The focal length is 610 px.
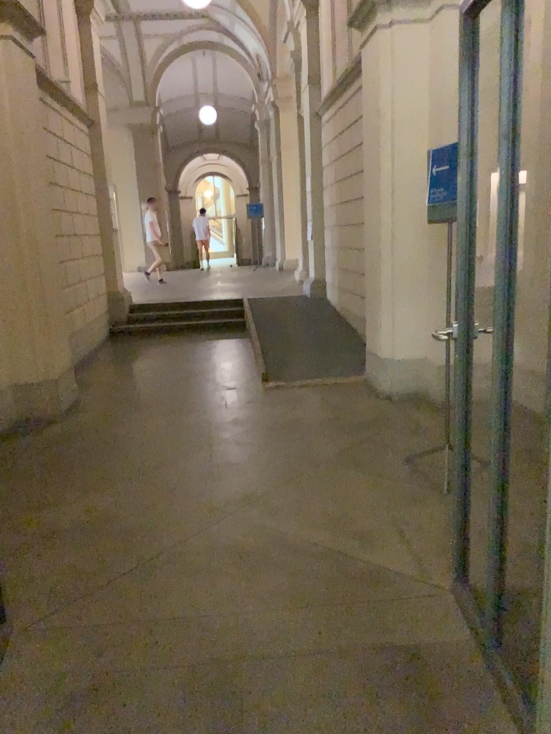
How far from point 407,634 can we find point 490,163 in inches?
62.8

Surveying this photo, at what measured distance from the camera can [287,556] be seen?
8.87 ft

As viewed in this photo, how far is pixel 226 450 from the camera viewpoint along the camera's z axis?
159 inches

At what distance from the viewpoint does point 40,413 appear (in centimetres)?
497

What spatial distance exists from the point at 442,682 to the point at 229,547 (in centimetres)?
115

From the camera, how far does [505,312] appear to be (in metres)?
1.75

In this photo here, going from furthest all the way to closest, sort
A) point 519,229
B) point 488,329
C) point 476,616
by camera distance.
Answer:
point 476,616 > point 488,329 > point 519,229

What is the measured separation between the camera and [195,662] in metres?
2.06

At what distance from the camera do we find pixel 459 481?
2.27 m

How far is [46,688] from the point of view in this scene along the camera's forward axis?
1979 millimetres

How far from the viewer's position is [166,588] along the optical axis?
2.50 metres

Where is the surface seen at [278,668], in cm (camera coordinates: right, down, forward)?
(1, 100, 201)

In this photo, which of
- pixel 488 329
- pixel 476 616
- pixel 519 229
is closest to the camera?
pixel 519 229

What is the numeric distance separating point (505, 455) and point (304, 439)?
247 centimetres

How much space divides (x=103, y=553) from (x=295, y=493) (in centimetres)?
107

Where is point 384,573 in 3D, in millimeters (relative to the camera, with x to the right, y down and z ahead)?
(448, 867, 2539)

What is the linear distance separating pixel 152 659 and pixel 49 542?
108 centimetres

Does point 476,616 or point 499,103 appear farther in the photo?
point 476,616

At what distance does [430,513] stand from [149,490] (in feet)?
5.07

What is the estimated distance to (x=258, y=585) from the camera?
249cm

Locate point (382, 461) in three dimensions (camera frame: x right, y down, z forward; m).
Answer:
(0.64, 0.59, 3.74)
